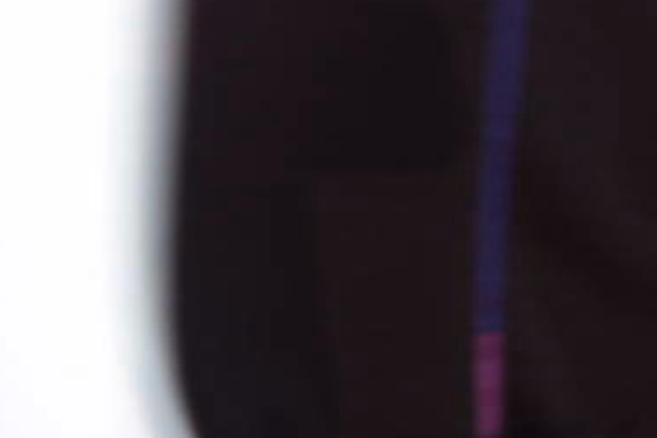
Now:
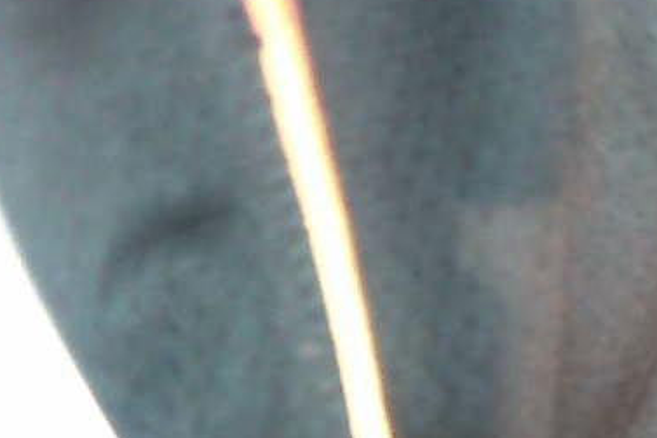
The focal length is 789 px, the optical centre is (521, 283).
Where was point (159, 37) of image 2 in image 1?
out of view
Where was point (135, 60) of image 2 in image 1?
out of view
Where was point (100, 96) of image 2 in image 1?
out of view
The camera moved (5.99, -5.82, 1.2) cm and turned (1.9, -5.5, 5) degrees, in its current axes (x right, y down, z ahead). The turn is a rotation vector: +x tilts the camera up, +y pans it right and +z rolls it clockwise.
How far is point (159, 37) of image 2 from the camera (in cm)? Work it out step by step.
Same point in image 1: out of view, so can't triangulate
Depth ≈ 11.5 cm
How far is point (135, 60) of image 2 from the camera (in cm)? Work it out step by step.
Same point in image 1: out of view, so can't triangulate
Depth ≈ 11.4 cm
